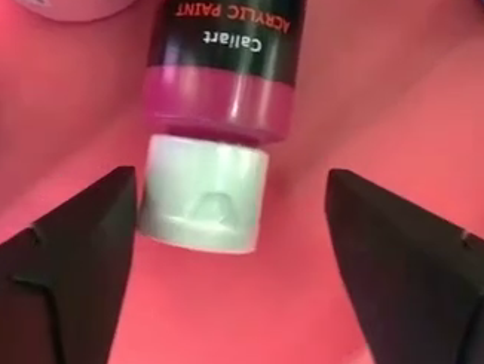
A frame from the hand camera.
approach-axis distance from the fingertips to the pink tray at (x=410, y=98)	1 in
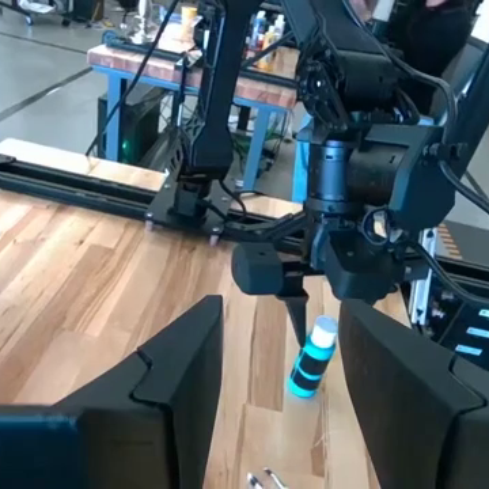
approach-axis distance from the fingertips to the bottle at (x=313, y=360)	12 in
